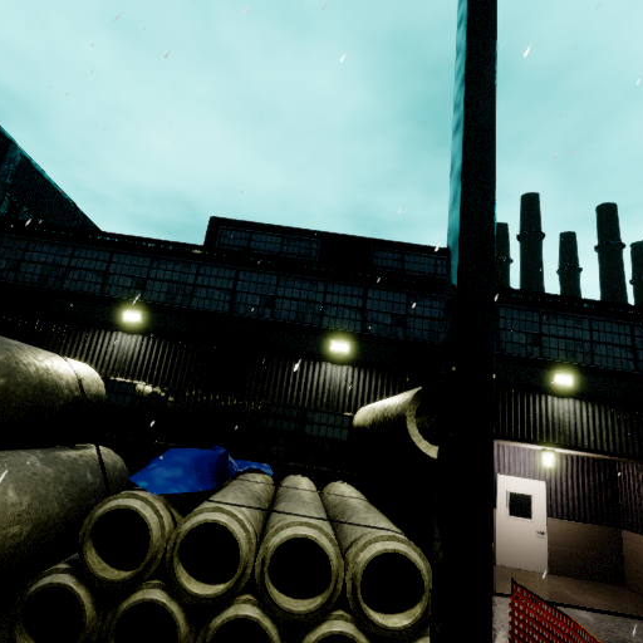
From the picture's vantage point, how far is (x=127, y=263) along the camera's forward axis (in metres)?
11.8

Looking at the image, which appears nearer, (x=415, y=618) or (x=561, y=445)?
(x=415, y=618)

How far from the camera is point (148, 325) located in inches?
441

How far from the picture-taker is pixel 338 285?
12.1m

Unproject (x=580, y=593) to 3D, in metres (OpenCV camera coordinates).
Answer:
(6.49, 6.86, 10.80)

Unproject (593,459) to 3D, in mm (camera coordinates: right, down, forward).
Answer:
(8339, 4235, 13137)

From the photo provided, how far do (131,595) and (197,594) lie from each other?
81 centimetres

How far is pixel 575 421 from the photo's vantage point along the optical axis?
11363mm

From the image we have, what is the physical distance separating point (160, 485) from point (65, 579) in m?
1.37

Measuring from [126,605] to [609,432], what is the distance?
12.0 metres

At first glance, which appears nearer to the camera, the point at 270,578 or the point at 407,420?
the point at 270,578

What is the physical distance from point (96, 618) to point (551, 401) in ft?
37.0

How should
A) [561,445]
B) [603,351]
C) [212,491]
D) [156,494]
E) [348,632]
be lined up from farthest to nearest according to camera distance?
[603,351] → [561,445] → [212,491] → [156,494] → [348,632]

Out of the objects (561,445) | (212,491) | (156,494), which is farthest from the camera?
(561,445)

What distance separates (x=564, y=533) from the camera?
12.5m

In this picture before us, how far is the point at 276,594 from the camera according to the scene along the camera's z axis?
4.82m

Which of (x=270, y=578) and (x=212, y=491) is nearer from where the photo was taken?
(x=270, y=578)

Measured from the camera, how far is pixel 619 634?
8617 mm

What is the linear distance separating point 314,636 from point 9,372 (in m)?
5.61

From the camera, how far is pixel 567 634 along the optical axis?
17.3 ft

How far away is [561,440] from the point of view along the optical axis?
441 inches

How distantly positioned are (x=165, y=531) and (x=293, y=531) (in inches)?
61.9

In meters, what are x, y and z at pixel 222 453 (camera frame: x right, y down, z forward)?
(-1.68, 2.22, 6.70)
